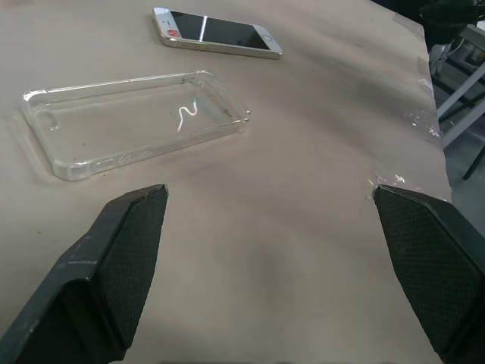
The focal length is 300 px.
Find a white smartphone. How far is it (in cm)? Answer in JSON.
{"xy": [180, 29], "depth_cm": 26.3}
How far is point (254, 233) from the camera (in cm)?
15.6
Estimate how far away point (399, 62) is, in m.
0.41
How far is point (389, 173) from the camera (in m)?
0.23
